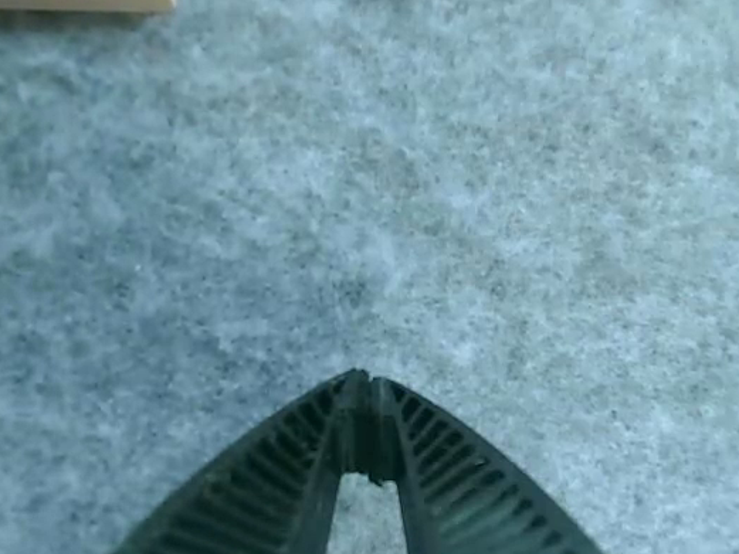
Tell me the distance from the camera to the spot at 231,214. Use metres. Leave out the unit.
0.137
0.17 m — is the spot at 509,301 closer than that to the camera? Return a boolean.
true
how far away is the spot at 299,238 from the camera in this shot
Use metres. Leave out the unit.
0.136
